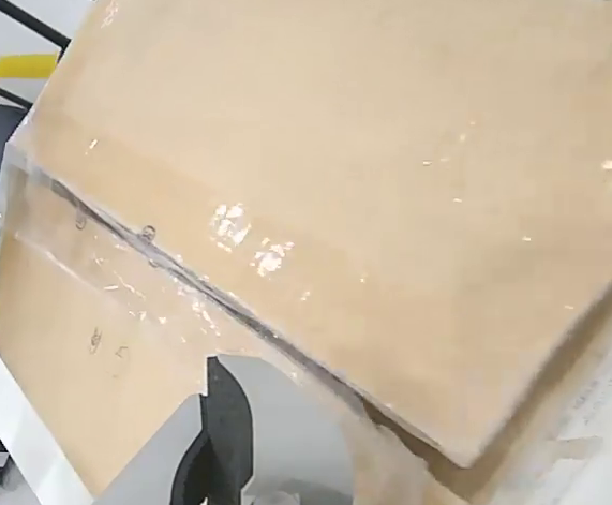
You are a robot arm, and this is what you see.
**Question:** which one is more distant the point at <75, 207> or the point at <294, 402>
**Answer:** point at <75, 207>

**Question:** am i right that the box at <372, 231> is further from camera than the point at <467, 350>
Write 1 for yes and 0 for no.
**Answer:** 1

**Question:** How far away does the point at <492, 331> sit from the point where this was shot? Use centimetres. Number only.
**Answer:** 13.3

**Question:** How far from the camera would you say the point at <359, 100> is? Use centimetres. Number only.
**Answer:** 18.7

